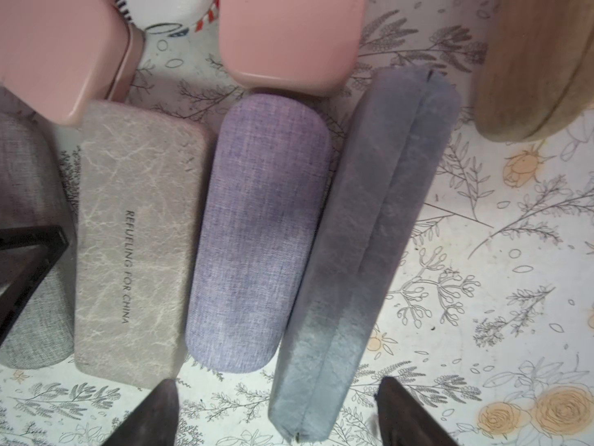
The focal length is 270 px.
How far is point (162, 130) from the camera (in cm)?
15.1
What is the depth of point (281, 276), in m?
0.156
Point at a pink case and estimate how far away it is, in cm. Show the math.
Location: (287, 43)
Edges: (219, 48), (358, 48)
Size in the image = 358 - 219 = 139 px
Physical size ≈ 7.1 cm
Distance = focal length × physical size / size in the image = 270 × 7.1 / 139 = 13.8 cm
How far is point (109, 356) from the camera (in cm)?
18.1
